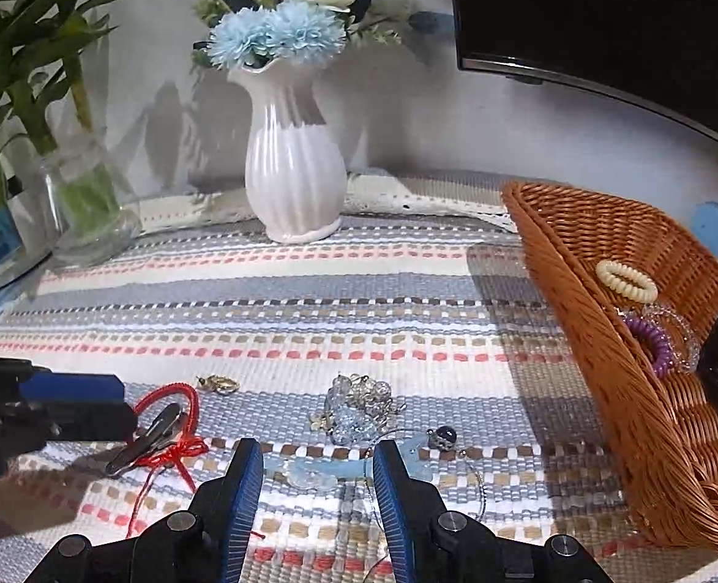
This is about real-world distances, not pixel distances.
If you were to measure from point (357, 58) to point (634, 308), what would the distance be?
1.177 ft

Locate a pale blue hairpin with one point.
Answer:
[329,470]

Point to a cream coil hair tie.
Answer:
(625, 279)

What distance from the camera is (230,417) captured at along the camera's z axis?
18.8 centimetres

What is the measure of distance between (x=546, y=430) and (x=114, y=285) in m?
0.386

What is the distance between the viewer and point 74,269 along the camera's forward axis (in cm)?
37.6

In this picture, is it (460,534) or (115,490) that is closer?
(460,534)

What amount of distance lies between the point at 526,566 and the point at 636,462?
0.106m

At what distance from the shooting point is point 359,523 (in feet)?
0.449

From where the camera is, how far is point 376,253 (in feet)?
1.083

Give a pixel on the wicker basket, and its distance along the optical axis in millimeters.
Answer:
(604, 372), 154 millimeters

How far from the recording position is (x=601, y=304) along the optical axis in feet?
0.490

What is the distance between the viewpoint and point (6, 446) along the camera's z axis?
8.0 cm

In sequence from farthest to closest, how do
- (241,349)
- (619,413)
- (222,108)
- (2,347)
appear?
1. (222,108)
2. (2,347)
3. (241,349)
4. (619,413)

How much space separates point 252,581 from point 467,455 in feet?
0.369

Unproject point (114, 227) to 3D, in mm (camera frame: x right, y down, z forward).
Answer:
(-290, -89, 384)

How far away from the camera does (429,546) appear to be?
0.067 metres

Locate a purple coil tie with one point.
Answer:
(649, 341)

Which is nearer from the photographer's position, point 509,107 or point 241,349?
point 241,349

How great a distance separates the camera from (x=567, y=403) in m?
0.183

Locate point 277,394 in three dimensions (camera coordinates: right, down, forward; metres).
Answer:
(-0.045, 0.057, 0.202)
